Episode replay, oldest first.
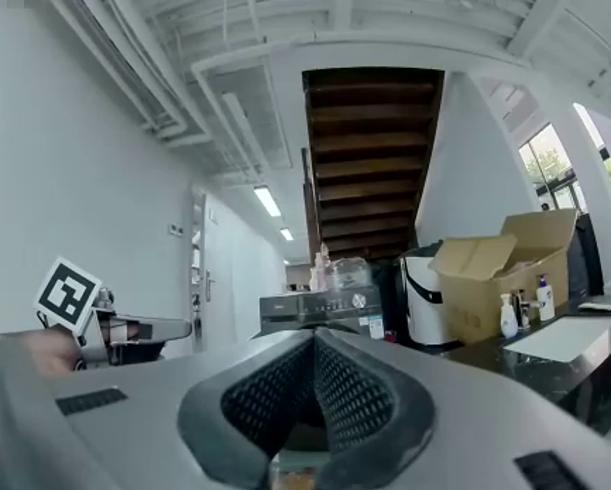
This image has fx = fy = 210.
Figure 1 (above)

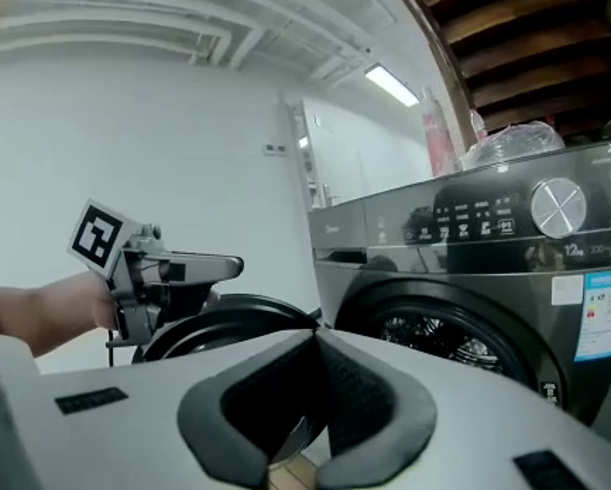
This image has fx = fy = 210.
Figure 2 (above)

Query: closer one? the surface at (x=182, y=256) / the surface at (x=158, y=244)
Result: surface at (x=182, y=256)
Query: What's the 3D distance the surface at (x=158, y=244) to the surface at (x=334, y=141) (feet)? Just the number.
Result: 6.9
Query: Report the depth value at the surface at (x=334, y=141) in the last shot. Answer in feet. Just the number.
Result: 6.6
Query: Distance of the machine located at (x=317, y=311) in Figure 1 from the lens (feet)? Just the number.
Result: 3.2
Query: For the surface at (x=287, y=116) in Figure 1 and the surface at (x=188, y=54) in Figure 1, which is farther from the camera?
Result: surface at (x=287, y=116) in Figure 1
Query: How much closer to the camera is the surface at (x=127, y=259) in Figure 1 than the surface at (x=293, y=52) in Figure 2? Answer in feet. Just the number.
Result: 1.0
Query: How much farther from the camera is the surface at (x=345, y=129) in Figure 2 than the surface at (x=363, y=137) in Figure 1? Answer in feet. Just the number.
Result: 1.1
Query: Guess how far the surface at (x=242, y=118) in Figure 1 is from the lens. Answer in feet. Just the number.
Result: 5.3
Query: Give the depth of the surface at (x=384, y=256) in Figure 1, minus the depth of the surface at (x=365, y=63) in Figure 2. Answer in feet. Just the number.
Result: 4.0
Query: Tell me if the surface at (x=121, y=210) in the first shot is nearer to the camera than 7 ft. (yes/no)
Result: Yes
